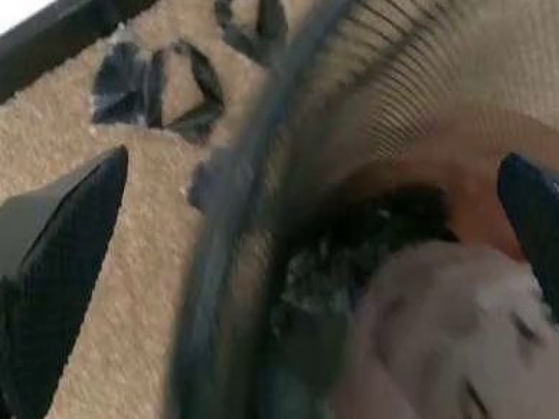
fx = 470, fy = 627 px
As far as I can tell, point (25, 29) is 32.2 centimeters from the camera.
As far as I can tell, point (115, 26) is 36.8 centimeters from the camera.
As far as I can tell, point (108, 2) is 34.5 centimeters from the camera.
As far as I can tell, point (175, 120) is 37.1 centimeters from the camera.
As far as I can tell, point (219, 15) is 38.2 centimeters from the camera.
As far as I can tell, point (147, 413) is 34.4 centimeters from the camera.
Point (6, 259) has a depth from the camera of 8.1 centimeters.
